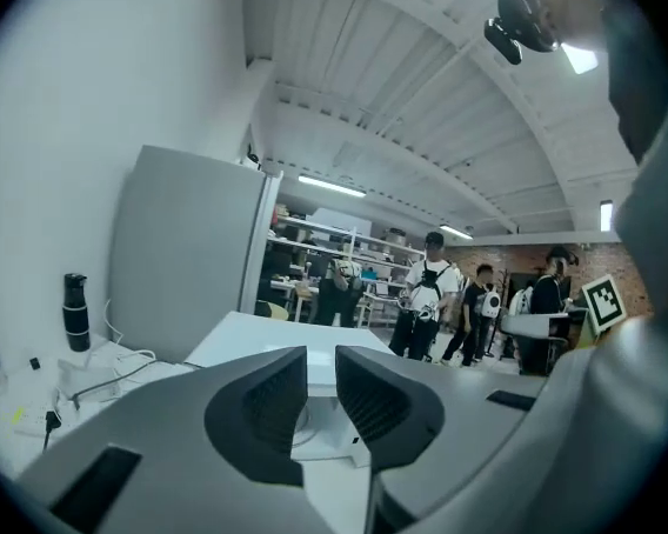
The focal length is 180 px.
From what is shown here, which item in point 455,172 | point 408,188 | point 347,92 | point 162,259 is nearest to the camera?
point 162,259

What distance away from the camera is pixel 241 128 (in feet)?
3.324

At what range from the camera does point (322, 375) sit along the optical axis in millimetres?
300

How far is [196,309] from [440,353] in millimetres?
3602

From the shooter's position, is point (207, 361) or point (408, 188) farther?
point (408, 188)

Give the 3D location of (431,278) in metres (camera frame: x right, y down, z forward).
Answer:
(0.972, 0.120, 1.672)

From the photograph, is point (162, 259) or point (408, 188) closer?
point (162, 259)

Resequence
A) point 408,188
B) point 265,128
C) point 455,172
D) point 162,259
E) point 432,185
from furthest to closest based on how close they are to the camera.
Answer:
point 408,188, point 432,185, point 455,172, point 265,128, point 162,259

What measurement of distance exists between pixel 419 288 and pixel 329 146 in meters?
2.393

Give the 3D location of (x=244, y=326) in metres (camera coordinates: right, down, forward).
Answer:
(-0.229, 0.156, 0.416)

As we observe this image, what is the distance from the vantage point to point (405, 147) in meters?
2.086

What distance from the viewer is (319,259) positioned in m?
2.893

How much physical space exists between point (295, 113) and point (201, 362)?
8.146ft

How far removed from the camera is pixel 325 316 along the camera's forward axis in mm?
2012

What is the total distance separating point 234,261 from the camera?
56.9cm

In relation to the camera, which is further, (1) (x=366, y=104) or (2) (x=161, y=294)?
(1) (x=366, y=104)

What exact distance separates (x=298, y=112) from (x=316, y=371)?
250.3 centimetres

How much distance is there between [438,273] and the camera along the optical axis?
1.639 m

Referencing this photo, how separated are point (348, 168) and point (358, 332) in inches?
124.47

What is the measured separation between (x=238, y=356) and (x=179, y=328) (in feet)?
1.442

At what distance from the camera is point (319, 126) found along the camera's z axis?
5.891 feet

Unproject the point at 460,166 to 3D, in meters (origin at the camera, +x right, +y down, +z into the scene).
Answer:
(1.909, -1.468, 2.115)

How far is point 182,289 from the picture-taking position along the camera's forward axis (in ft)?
1.629
